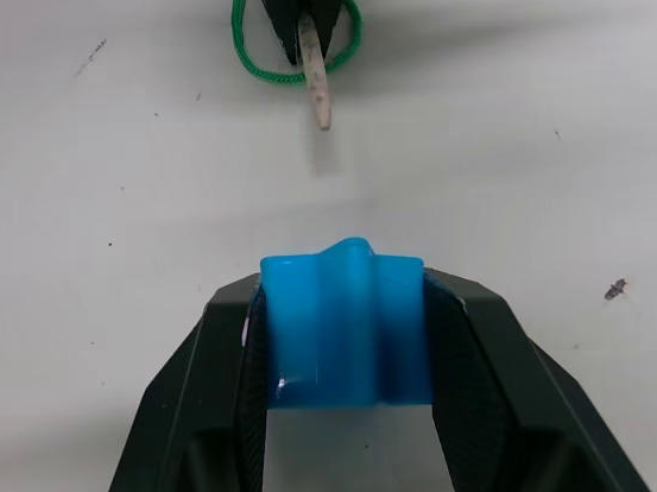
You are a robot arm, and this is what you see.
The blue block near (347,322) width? 2.8 cm
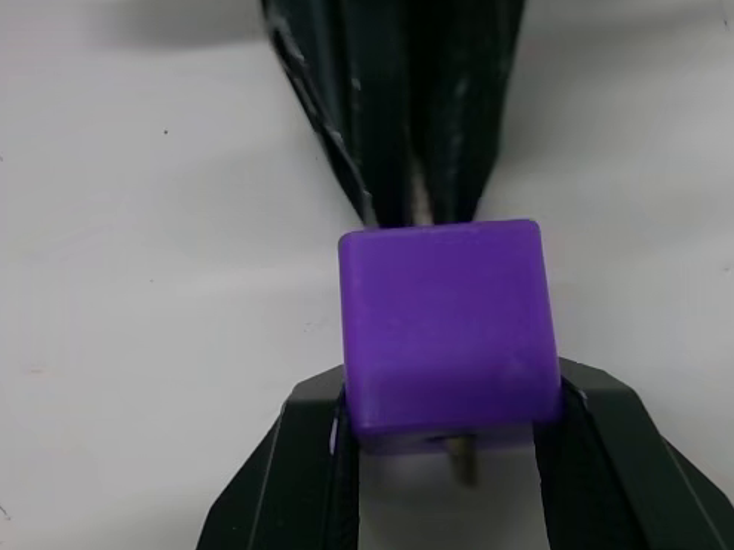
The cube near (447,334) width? 2.8 cm
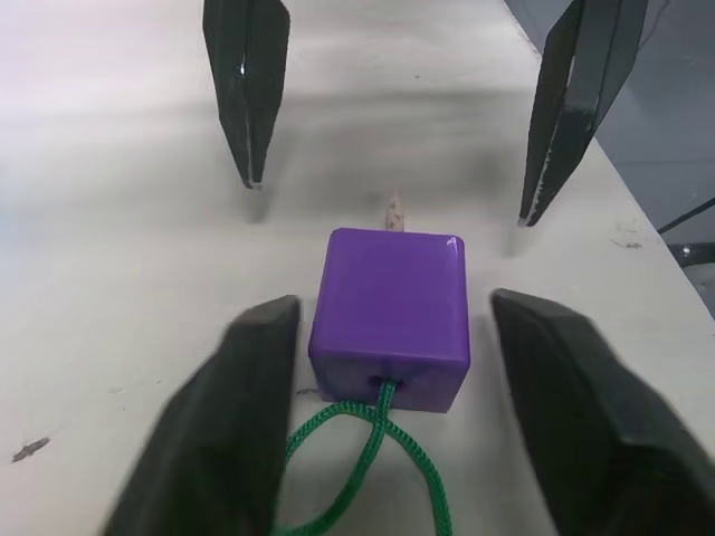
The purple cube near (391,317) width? 2.9 cm
